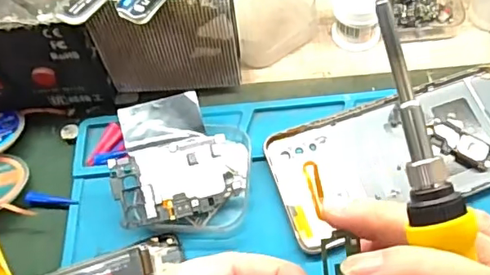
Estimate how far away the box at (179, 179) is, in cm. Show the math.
Edges: (110, 179), (249, 179)
Real size ≈ 8.0 cm
Size in the image = 249 − 110 = 139 px
Focal length ≈ 520 px
Depth = focal length × real size ÷ size in the image = 520 × 8.0 ÷ 139 = 29.9 cm
